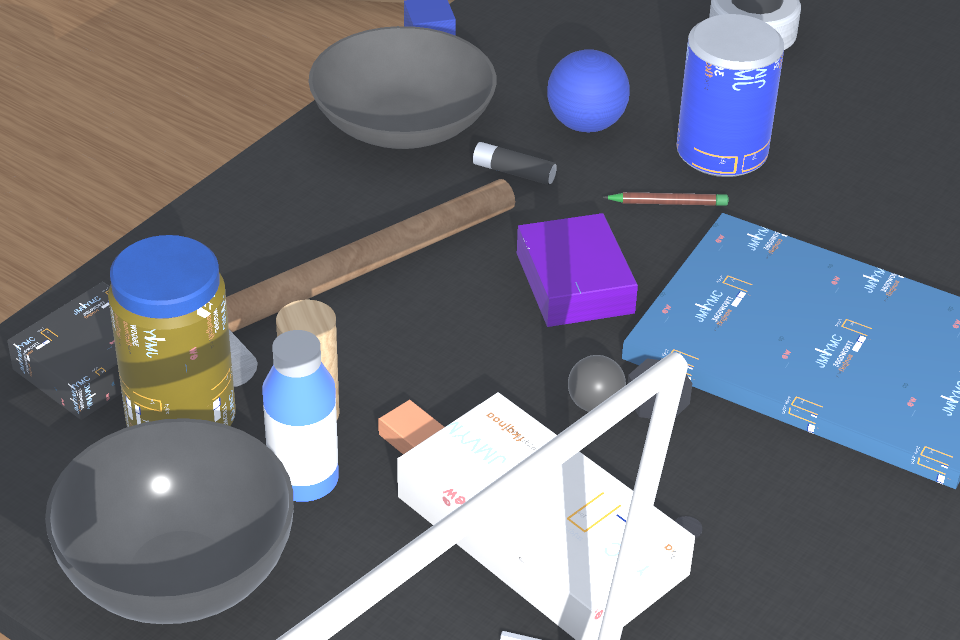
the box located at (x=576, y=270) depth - 1.41 metres
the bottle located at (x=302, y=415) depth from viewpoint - 1.22 metres
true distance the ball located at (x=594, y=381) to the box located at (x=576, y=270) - 0.12 metres
